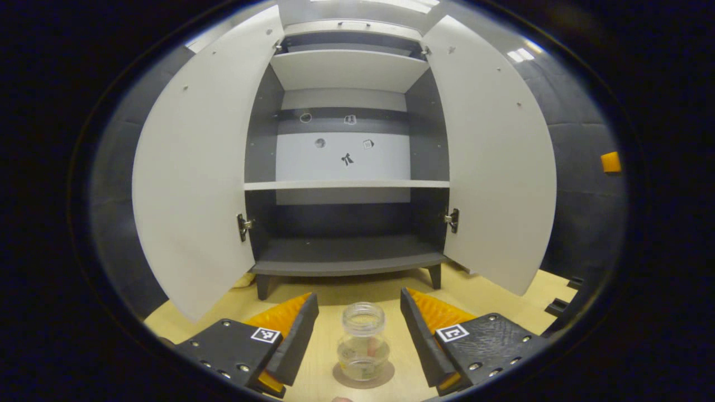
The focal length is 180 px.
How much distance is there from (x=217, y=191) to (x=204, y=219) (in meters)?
0.061

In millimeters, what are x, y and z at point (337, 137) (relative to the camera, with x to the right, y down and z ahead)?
(-69, -274, 606)

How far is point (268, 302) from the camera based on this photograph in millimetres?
366

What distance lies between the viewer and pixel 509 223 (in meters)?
0.213

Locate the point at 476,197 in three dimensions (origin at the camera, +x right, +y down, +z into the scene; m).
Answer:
(0.240, -0.015, 0.302)

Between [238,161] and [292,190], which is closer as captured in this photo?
[238,161]

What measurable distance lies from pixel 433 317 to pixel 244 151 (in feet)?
1.410

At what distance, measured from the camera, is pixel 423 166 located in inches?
21.55

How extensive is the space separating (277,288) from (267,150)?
0.480 meters

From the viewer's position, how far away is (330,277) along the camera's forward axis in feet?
1.716

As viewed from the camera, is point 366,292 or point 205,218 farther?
point 366,292

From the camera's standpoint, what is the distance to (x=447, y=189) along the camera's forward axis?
40.9cm

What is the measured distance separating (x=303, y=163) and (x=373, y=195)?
285mm

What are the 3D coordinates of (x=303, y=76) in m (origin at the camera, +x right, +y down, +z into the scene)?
(-0.191, -0.517, 0.459)

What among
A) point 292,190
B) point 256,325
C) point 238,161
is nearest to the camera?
point 256,325

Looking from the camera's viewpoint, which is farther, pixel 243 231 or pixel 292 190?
pixel 292 190

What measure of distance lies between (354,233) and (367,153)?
333 mm

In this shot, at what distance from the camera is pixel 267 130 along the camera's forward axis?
46.1 centimetres

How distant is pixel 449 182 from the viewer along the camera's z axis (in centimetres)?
39.5

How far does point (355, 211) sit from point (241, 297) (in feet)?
1.626

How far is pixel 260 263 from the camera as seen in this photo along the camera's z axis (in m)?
0.371

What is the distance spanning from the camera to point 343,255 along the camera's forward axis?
18.07 inches

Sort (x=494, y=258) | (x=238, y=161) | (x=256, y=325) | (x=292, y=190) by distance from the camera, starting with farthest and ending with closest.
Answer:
(x=292, y=190)
(x=238, y=161)
(x=494, y=258)
(x=256, y=325)
